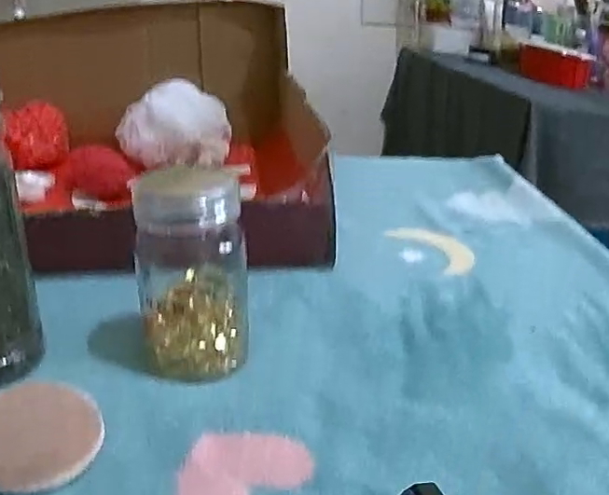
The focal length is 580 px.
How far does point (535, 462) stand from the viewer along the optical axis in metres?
0.19

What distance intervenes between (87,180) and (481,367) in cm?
29.3

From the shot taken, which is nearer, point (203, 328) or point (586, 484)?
point (586, 484)

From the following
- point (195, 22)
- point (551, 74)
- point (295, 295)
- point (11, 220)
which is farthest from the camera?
point (551, 74)

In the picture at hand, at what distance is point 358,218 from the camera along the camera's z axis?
1.289ft

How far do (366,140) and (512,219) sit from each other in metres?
1.08

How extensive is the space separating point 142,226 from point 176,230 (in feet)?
0.05

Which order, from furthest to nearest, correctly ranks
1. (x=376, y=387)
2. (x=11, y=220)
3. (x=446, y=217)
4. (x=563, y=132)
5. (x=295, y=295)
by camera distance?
(x=563, y=132)
(x=446, y=217)
(x=295, y=295)
(x=376, y=387)
(x=11, y=220)

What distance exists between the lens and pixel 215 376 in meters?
0.22

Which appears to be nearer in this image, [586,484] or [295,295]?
[586,484]

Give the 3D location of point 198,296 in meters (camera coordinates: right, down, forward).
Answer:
(-0.039, 0.018, 0.210)

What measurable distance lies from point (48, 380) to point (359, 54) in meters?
1.30

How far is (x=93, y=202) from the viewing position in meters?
0.39

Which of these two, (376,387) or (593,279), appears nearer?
(376,387)

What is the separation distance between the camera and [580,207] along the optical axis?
0.83 meters

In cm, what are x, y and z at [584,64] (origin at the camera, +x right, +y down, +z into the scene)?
(56.6, -37.1, 101.0)

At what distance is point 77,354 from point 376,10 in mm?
1300

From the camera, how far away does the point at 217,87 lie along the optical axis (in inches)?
20.21

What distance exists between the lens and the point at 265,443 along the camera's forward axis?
0.19m

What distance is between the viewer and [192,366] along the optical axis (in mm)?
220

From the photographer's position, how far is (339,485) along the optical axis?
176mm

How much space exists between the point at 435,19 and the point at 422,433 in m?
1.30

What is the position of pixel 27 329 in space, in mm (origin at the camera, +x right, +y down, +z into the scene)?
(-114, 32, 216)
